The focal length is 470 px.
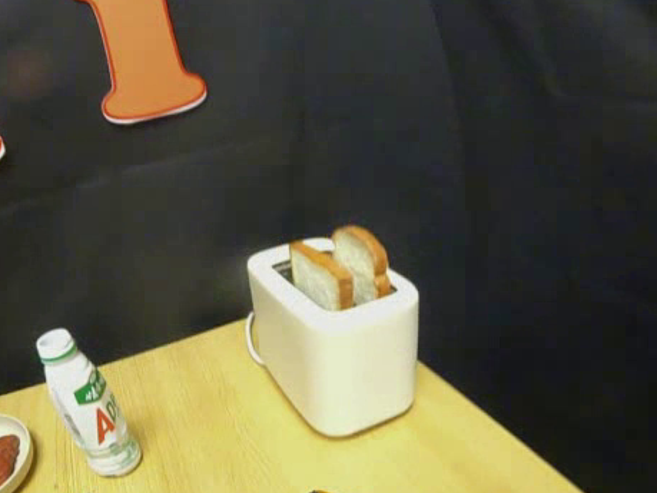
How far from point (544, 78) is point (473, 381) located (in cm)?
75.1

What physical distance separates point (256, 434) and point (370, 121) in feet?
2.01

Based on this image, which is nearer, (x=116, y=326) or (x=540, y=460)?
(x=540, y=460)

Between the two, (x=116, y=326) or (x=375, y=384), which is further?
(x=116, y=326)

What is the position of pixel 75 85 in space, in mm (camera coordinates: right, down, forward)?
(-344, -281, 559)

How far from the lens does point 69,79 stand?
1.813ft

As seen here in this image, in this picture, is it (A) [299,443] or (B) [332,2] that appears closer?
(A) [299,443]

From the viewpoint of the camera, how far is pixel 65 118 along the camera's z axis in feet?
1.85

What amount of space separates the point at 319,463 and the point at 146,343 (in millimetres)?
444

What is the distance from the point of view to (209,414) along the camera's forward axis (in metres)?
0.50

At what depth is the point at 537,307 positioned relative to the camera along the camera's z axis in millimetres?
824

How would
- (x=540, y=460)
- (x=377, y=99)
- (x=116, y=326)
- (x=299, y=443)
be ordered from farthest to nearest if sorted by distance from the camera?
(x=377, y=99)
(x=116, y=326)
(x=299, y=443)
(x=540, y=460)

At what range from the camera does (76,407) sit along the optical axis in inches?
14.08

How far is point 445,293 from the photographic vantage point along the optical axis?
3.250 feet

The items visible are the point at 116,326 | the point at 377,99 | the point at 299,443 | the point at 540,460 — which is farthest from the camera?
the point at 377,99

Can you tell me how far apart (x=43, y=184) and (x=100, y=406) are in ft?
1.32

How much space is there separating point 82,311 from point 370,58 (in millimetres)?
706

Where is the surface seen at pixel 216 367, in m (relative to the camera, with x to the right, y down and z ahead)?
(-0.150, 0.189, 0.599)

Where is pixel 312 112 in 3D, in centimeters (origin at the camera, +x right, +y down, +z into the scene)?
(-1.5, -25.4, 74.6)

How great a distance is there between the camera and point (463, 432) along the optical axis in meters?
0.43

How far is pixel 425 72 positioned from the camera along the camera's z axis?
2.728 feet

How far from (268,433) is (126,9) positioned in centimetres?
68.9

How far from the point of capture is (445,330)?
1018 millimetres
